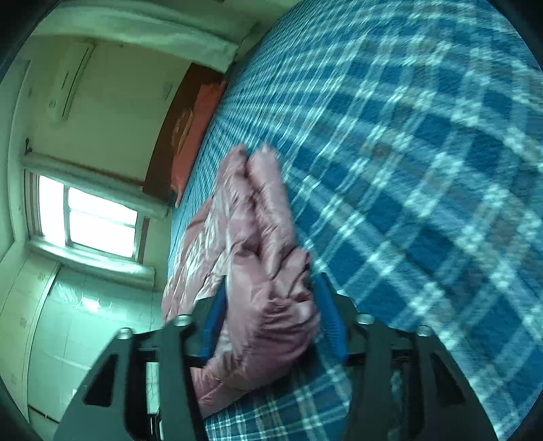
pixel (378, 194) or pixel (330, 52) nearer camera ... pixel (378, 194)
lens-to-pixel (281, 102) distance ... 11 in
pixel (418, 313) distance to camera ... 3 in
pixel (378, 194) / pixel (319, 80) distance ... 7 in
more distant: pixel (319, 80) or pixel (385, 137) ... pixel (319, 80)
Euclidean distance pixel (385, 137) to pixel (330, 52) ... 7 in
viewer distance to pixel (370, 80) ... 5 in
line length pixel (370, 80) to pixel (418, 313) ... 7 in
